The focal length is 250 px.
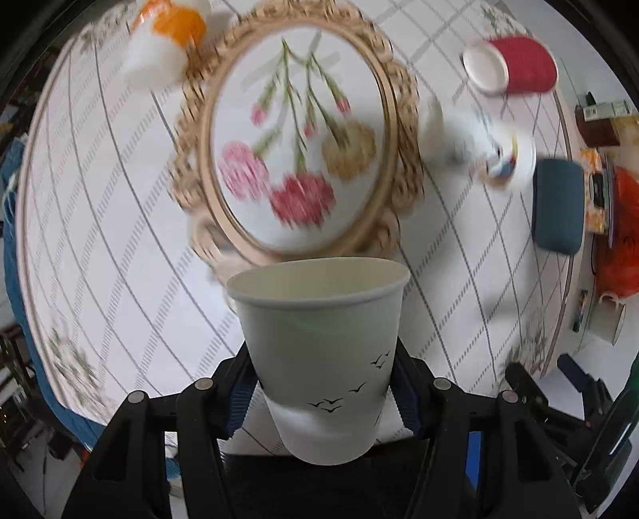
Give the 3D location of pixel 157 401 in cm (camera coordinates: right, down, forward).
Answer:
(-6.2, 5.0, 6.8)

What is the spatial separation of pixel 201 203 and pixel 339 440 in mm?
158

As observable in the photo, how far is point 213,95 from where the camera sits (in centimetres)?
12.9

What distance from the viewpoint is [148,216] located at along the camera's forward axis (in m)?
0.14

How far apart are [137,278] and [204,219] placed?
74 mm

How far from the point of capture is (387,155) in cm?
15.1

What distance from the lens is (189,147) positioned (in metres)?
0.14

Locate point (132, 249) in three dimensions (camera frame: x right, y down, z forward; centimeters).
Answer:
(-14.2, -1.6, 14.4)

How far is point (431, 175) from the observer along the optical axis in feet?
0.51

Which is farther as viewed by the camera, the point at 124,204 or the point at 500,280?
the point at 500,280

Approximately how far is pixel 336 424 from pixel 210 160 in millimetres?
167

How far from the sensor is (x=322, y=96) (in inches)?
5.41

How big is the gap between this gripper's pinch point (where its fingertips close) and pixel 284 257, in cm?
5.5

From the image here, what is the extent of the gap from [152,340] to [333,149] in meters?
0.20

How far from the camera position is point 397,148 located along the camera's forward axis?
0.495ft

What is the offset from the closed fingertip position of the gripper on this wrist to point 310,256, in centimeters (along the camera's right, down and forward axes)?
(-0.7, -4.4, 2.7)

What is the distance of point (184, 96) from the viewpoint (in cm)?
12.7

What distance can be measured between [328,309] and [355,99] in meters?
0.15

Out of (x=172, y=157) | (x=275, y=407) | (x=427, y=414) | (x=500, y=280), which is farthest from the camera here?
(x=500, y=280)

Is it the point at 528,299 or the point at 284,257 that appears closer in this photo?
the point at 284,257

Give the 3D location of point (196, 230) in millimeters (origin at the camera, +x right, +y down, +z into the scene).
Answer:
(-83, -27, 147)

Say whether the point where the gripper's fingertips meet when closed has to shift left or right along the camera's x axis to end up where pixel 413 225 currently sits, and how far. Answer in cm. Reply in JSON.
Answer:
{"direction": "right", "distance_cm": 6.5}

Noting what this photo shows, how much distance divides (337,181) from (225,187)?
7.3cm

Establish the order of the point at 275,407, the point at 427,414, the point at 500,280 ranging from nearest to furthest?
the point at 427,414, the point at 275,407, the point at 500,280

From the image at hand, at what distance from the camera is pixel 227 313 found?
0.523ft

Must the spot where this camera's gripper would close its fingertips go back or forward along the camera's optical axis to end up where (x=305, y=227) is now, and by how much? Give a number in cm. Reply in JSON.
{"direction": "forward", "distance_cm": 2.4}
